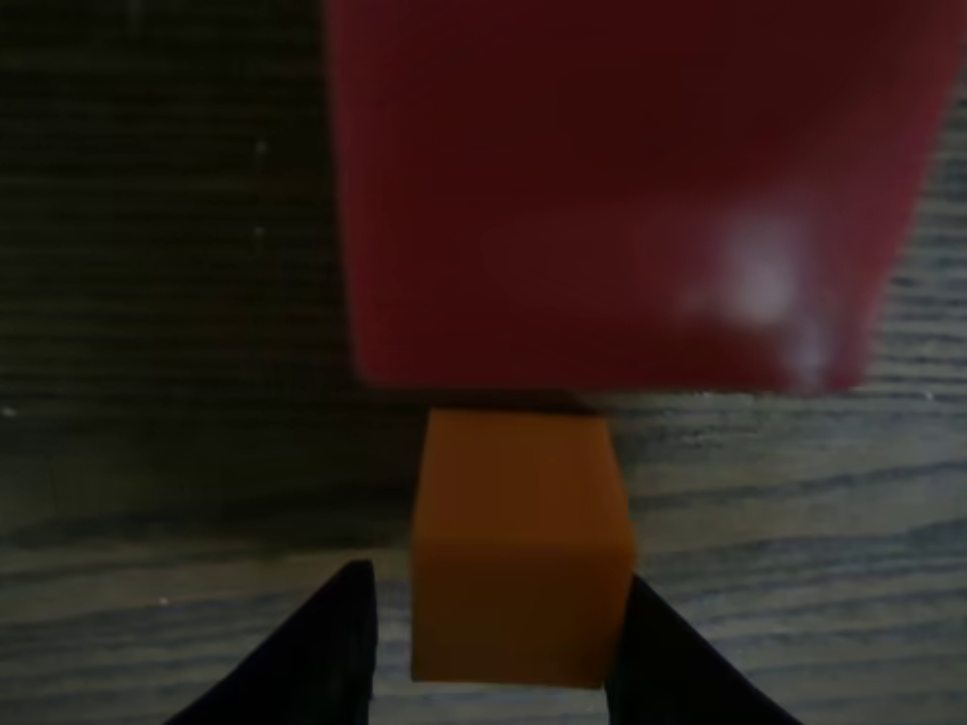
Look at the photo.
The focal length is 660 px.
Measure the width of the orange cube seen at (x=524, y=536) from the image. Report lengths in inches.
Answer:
Something like 1.0 in.
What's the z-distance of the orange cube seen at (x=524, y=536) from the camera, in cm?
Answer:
That's 7.7 cm.
